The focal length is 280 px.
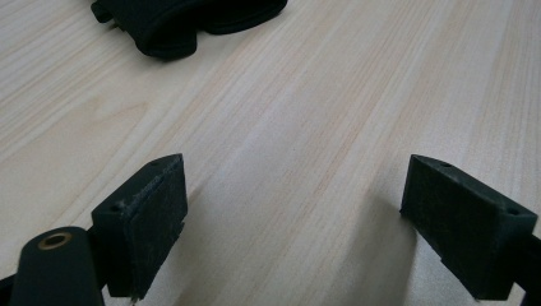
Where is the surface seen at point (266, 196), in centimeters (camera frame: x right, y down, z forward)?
(-0.2, 1.7, 10.7)

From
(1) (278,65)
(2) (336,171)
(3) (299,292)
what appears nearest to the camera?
(3) (299,292)

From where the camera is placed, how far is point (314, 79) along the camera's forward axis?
13.4 centimetres

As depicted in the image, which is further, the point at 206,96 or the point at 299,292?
the point at 206,96

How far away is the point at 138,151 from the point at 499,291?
124mm

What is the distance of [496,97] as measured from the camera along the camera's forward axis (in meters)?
0.129

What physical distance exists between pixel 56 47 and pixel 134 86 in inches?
2.09

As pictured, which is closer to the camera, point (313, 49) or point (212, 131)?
point (212, 131)

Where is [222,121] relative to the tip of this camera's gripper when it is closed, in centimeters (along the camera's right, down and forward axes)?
(-3.1, -2.1, 0.9)

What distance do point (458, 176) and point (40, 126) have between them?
0.159m

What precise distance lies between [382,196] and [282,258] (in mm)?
45

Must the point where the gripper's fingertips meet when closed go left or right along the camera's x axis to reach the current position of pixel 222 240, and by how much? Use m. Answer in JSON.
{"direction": "left", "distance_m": 0.027}

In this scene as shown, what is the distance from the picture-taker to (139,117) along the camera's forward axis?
0.123 meters

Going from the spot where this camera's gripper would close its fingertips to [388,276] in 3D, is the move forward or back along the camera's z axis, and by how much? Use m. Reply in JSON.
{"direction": "back", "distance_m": 0.019}

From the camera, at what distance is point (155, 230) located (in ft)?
0.229

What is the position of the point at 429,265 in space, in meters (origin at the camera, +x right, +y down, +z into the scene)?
(0.055, 0.039, 0.096)

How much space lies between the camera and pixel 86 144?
11.7 cm

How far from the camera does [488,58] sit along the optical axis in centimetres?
14.1

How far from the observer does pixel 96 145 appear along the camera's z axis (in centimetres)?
11.6

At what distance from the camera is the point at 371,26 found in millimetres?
152

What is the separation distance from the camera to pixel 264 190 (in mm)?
108

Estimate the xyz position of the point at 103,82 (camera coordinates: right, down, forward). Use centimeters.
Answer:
(-8.0, -3.4, 13.2)

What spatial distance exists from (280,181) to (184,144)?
0.043m

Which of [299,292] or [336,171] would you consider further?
[336,171]

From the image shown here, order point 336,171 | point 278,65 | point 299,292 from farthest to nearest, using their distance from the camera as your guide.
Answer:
1. point 278,65
2. point 336,171
3. point 299,292

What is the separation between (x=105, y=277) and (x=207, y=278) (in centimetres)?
3.9

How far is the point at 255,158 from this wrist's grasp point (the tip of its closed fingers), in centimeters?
1.7
